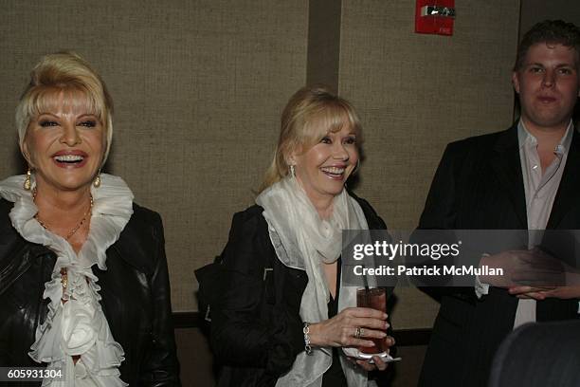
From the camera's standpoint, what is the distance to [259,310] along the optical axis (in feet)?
6.99

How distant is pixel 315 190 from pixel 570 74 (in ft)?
3.32

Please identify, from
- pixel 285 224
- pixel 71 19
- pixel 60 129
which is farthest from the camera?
pixel 71 19

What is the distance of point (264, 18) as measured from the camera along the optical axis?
3.32 m

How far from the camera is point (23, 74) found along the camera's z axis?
2.98 meters

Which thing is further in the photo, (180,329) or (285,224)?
(180,329)

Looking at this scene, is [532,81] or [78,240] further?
[532,81]

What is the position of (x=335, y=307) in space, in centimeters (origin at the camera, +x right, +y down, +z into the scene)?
(15, 39, 223)

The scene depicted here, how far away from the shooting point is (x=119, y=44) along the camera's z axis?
3.10 m

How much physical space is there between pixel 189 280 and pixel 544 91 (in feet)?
6.23

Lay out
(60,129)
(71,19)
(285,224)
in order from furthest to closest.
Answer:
1. (71,19)
2. (285,224)
3. (60,129)

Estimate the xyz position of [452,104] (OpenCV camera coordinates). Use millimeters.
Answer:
(788, -430, 3215)

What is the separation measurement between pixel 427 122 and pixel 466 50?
0.40 metres

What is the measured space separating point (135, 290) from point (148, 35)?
1594 millimetres

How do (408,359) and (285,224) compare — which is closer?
(285,224)

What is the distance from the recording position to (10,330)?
1.75 metres

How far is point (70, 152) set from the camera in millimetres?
1883

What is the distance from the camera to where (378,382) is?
2.46m

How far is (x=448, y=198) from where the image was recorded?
2484 mm

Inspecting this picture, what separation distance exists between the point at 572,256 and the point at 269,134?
63.5 inches

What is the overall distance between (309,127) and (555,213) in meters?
0.91

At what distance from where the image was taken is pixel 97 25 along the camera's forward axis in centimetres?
306

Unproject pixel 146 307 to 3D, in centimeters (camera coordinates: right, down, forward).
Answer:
(-42, 34, 195)
